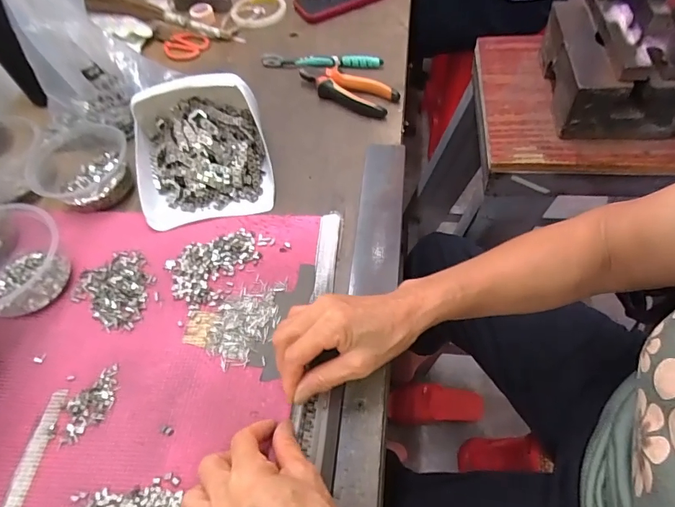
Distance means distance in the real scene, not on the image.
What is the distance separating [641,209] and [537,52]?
44.7cm

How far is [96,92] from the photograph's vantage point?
1.786ft

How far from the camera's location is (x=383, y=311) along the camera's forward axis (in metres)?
0.341

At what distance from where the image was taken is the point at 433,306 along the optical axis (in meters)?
0.351

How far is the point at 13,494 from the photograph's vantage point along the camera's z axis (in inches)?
14.02

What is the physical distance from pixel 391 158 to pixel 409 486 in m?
0.409

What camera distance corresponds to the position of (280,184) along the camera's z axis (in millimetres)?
521

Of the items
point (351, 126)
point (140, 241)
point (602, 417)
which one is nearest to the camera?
point (602, 417)

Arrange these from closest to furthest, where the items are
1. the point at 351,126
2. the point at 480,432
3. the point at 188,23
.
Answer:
the point at 351,126, the point at 188,23, the point at 480,432

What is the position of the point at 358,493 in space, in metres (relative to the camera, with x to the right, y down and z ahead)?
(0.017, 0.191, 0.337)

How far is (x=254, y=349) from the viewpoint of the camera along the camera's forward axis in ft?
1.318

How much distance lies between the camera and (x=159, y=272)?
1.512ft

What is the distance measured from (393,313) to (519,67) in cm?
54.1

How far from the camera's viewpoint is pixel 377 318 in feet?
1.097

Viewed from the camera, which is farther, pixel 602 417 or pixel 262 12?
pixel 262 12

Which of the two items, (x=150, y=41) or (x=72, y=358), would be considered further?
(x=150, y=41)

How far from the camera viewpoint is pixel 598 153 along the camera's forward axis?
1.782ft

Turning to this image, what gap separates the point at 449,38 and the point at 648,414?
1.115 meters

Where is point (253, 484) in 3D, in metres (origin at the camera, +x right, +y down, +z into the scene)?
(-0.053, 0.147, 0.272)

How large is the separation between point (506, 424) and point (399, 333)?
79.9 centimetres

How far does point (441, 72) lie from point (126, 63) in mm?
998

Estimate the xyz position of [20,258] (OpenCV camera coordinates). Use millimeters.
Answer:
(-344, 6, 479)

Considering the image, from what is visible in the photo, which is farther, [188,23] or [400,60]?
[188,23]
